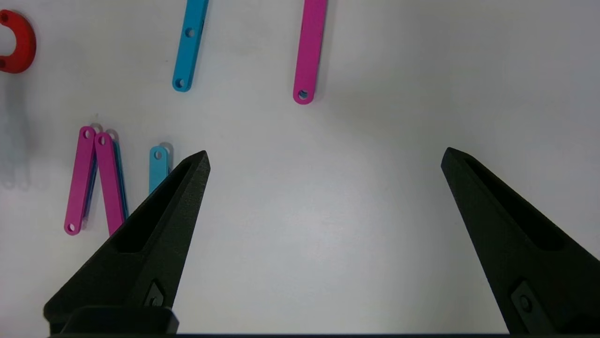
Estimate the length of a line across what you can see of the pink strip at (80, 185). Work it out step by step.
True span ≈ 12.9 cm
Endpoints: (72, 235), (90, 126)
Span in pixels = √((90 − 72)² + (235 − 126)²) = 110 px
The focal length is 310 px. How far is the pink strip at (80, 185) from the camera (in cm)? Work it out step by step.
Depth = focal length × true span ÷ span in pixels = 310 × 12.9 ÷ 110 = 36.4 cm
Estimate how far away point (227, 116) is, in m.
0.310
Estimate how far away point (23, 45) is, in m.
0.339
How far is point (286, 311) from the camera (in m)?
0.318
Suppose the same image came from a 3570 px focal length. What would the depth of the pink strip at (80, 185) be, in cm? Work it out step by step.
Depth = focal length × true span ÷ span in pixels = 3570 × 12.9 ÷ 110 = 418.7 cm
